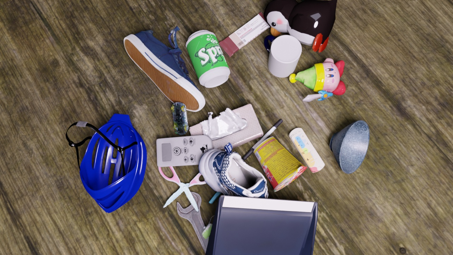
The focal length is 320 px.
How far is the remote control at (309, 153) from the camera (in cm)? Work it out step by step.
Opposite edges: (293, 129), (320, 170)
Physical size parallel to the image plane ~ 12.9 cm
Size in the image = sqrt((320 - 293)**2 + (170 - 129)**2) = 49 px
Depth = focal length * physical size / size in the image = 320 * 12.9 / 49 = 84.2 cm
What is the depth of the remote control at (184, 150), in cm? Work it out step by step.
Opposite edges: (156, 152), (212, 147)
Physical size parallel to the image plane ~ 14.4 cm
Size in the image = sqrt((212 - 156)**2 + (152 - 147)**2) = 56 px
Depth = focal length * physical size / size in the image = 320 * 14.4 / 56 = 82.3 cm
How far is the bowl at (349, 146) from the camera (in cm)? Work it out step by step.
Opposite edges: (349, 124), (349, 173)
Physical size parallel to the image plane ~ 12.4 cm
Size in the image = 173 - 124 = 49 px
Depth = focal length * physical size / size in the image = 320 * 12.4 / 49 = 81.0 cm
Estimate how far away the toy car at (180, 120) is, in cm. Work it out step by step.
Opposite edges: (177, 101), (182, 135)
Physical size parallel to the image plane ~ 9.0 cm
Size in the image = sqrt((182 - 177)**2 + (135 - 101)**2) = 34 px
Depth = focal length * physical size / size in the image = 320 * 9.0 / 34 = 84.7 cm
